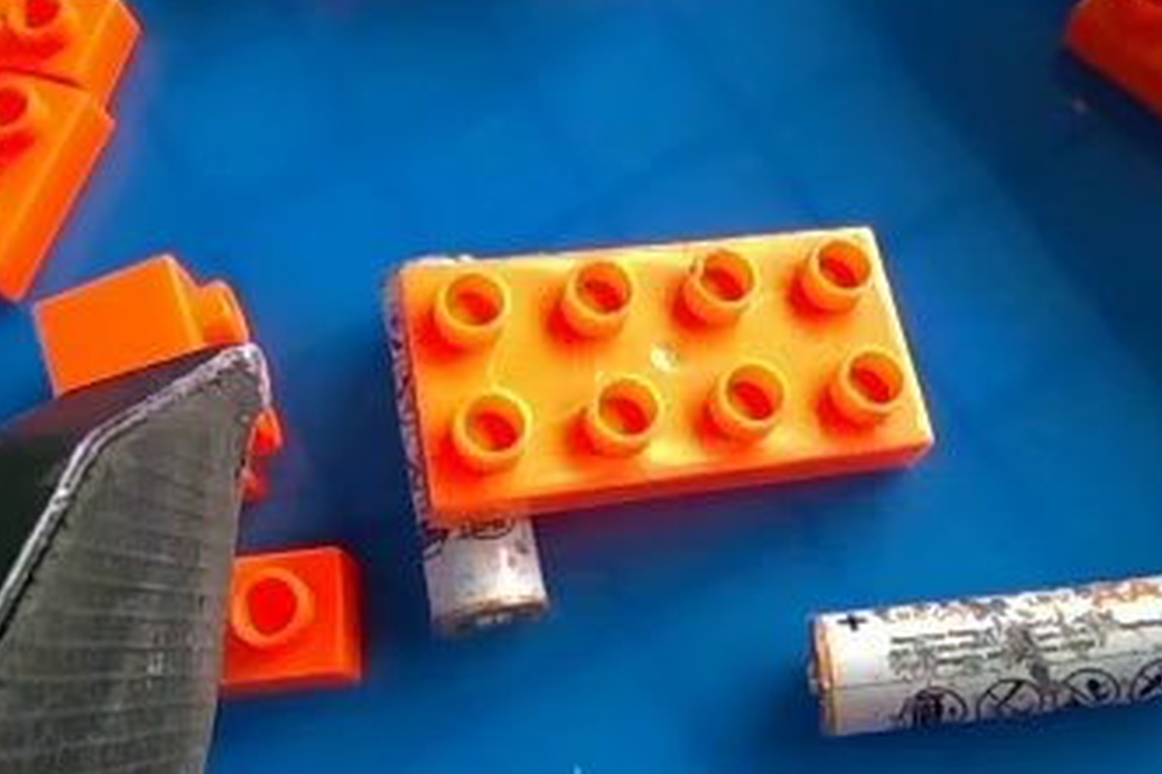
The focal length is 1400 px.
Compute the depth of the long orange brick in camera coordinates. Report lengths in mm. Answer: I'd say 166 millimetres.
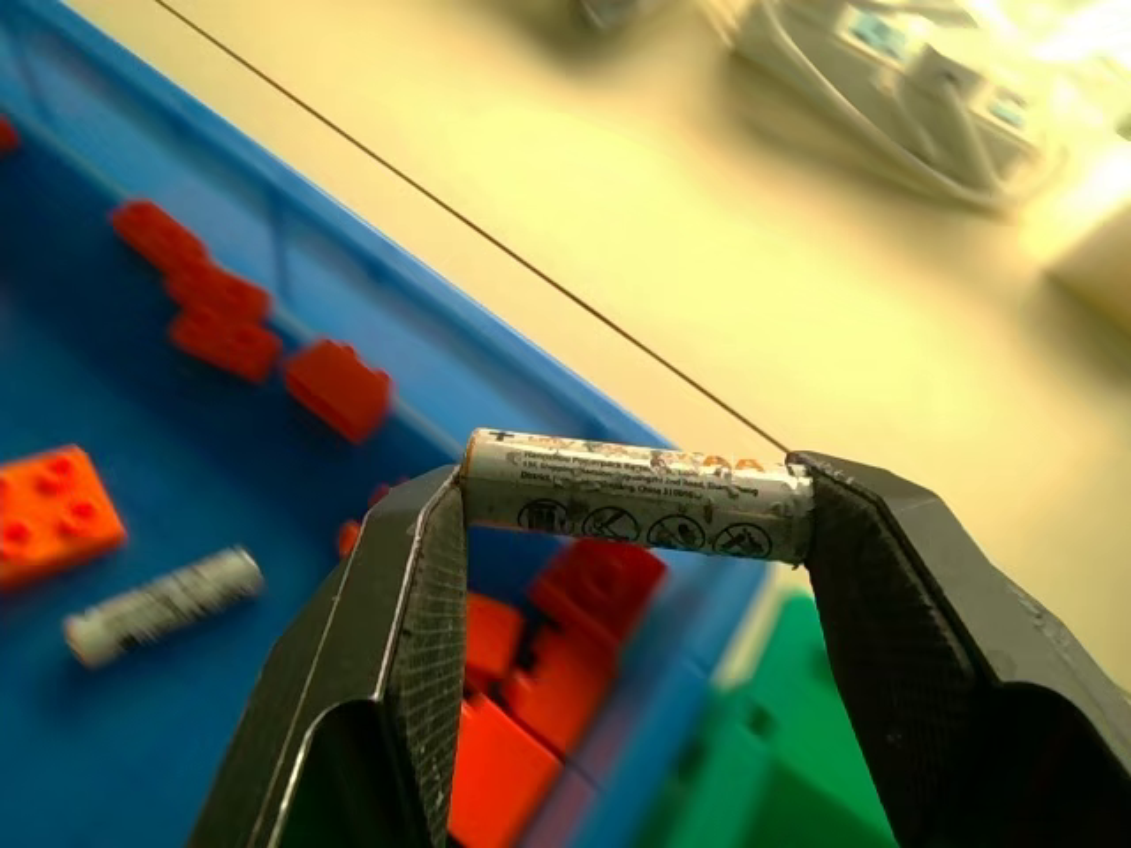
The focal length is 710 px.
Compute the depth of the battery in camera coordinates. Report lengths in mm. Answer: I'd say 96 millimetres.
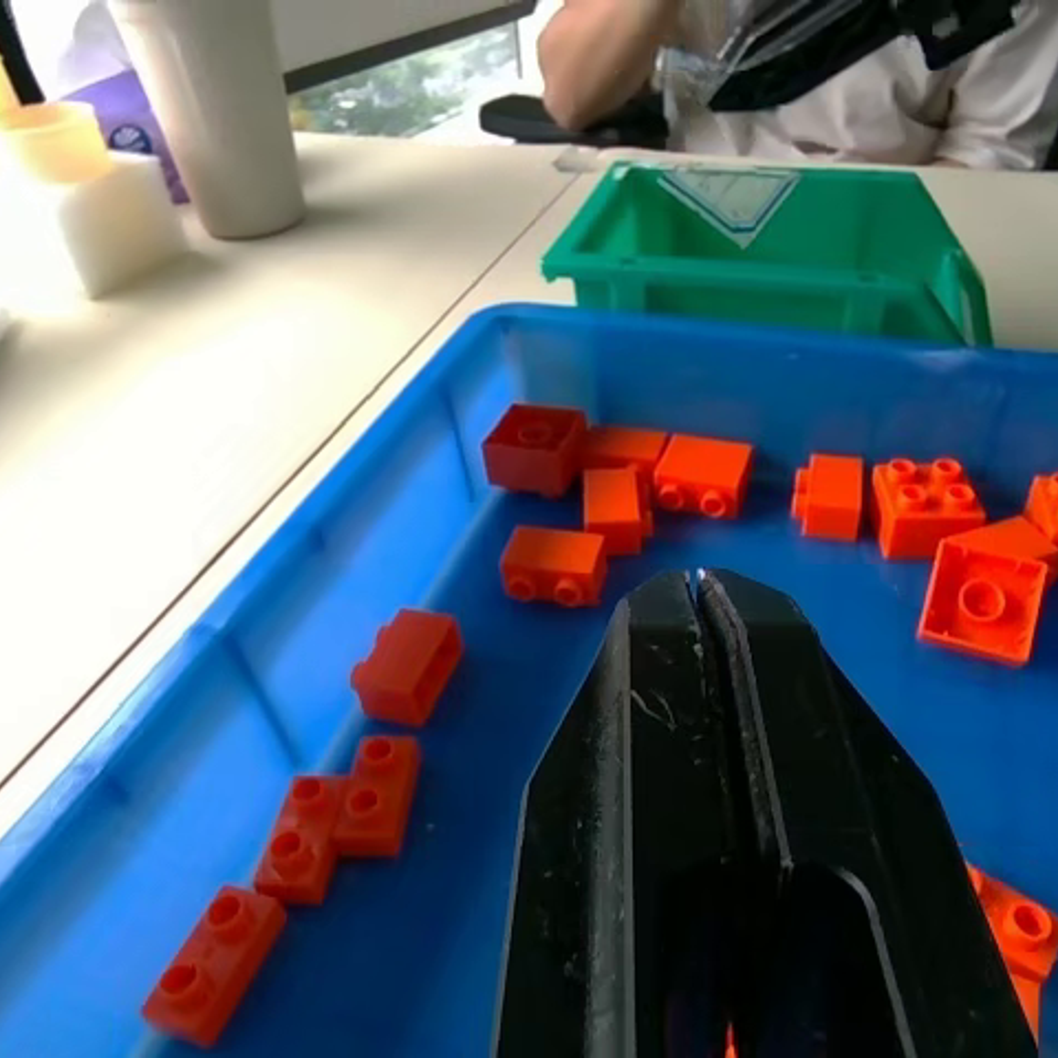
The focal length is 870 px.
Compute the depth of the person in camera coordinates. Report lengths in mm. Answer: I'd say 841 millimetres.
